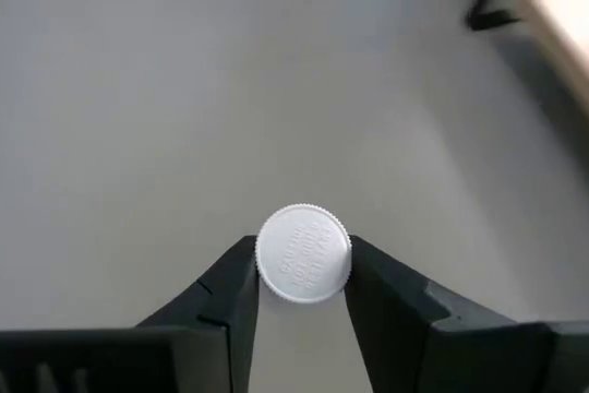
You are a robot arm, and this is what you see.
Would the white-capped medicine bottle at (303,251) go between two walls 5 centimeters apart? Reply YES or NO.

YES

